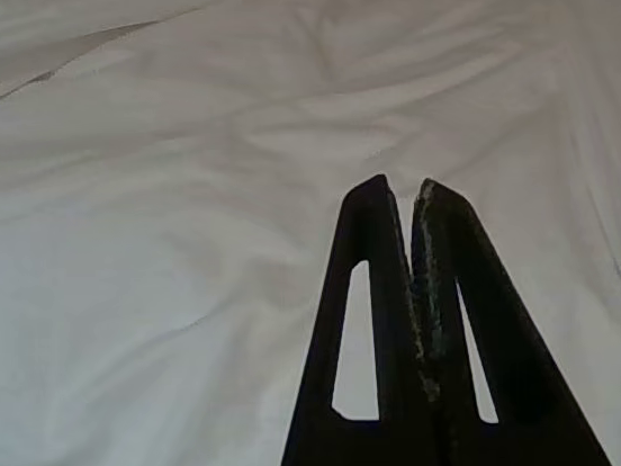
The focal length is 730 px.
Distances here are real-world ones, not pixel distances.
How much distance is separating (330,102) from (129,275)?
17.4 centimetres

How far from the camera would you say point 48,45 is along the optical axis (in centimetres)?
50.2

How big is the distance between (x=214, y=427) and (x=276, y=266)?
88 mm

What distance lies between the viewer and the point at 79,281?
38.5 centimetres

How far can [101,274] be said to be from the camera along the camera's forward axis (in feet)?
1.267

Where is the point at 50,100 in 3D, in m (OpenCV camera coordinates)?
(-0.164, -0.084, 0.471)

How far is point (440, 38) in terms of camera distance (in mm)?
532

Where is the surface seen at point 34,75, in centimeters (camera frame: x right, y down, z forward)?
(-18.4, -10.5, 49.7)

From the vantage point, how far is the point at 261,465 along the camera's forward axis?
35.7cm

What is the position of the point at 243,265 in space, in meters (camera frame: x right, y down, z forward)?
(-0.034, 0.017, 0.388)

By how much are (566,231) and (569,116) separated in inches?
3.53

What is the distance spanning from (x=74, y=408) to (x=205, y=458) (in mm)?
70

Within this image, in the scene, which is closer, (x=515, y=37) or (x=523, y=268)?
(x=523, y=268)

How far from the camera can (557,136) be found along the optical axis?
420mm

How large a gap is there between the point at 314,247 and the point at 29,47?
0.245 meters

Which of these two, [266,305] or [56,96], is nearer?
[266,305]

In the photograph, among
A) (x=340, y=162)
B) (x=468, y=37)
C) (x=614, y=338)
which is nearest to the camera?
(x=614, y=338)

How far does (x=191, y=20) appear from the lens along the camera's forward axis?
0.551m

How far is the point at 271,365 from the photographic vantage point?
367 millimetres

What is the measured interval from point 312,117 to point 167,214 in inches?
4.64

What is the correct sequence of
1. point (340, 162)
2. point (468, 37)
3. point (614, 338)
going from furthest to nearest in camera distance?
point (468, 37)
point (340, 162)
point (614, 338)

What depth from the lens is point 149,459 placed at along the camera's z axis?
36.0cm
